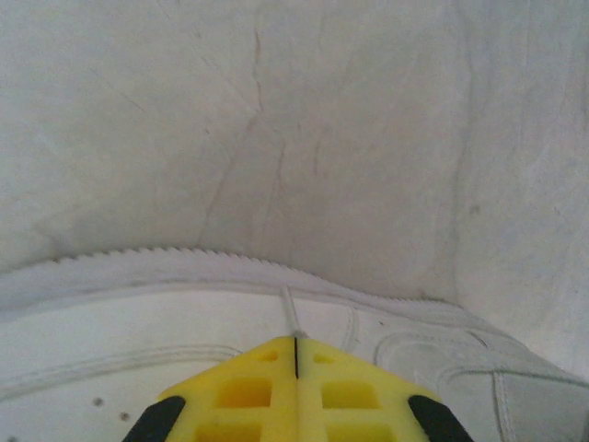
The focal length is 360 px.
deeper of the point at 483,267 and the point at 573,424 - the point at 483,267
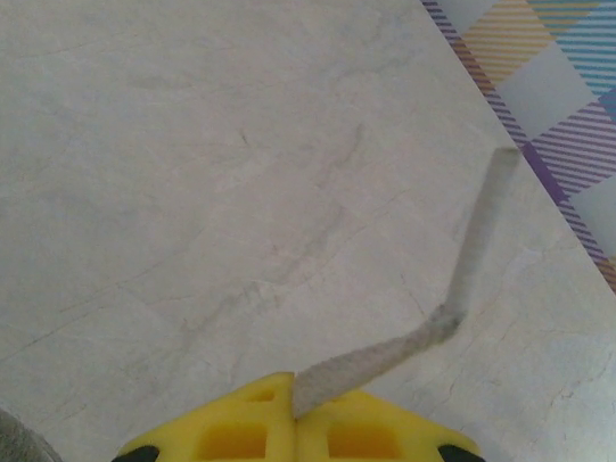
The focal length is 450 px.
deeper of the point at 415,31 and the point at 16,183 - the point at 415,31
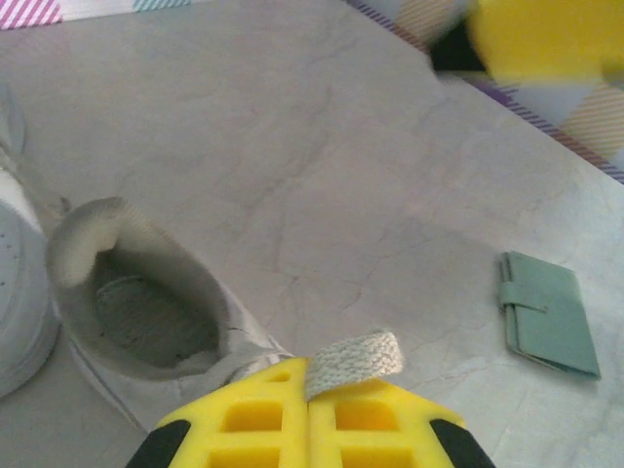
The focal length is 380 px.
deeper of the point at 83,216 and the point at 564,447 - the point at 564,447
